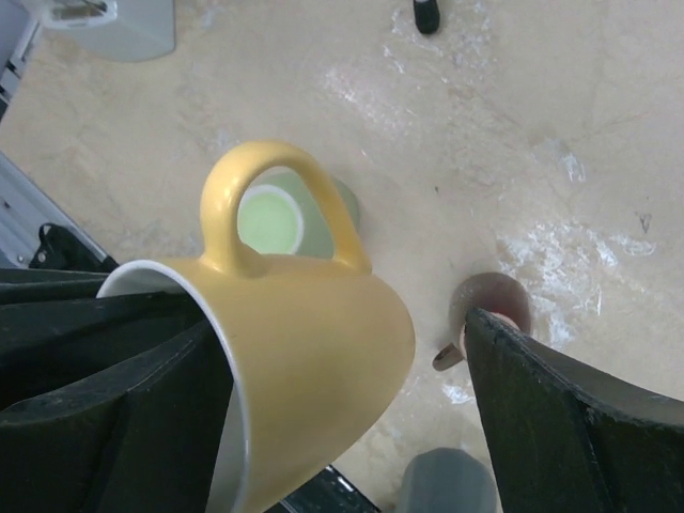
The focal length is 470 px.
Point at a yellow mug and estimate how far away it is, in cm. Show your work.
Pixel: (309, 317)
Opposite edges: (202, 229), (335, 458)
Apparent span = √((335 - 202)² + (458 - 229)²) = 265 px
True span ≈ 7.9 cm
Depth = focal length · true span / apparent span = 470 · 7.9 / 265 = 14.0 cm
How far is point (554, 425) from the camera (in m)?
0.087
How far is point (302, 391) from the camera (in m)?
0.122
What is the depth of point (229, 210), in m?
0.119
